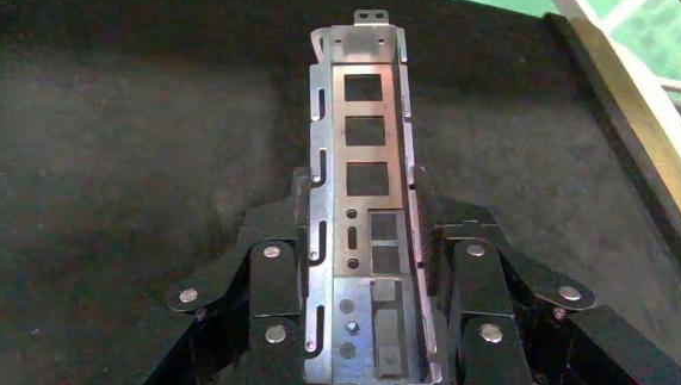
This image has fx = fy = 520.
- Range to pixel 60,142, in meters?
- ~0.168 meters
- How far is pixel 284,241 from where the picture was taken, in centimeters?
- ~12.4 centimeters
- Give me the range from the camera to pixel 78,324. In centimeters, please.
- ~14.7 centimeters
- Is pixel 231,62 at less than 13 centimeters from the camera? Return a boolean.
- false
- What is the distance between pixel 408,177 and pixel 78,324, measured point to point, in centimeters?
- ~10.5 centimeters
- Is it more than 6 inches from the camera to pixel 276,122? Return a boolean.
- true
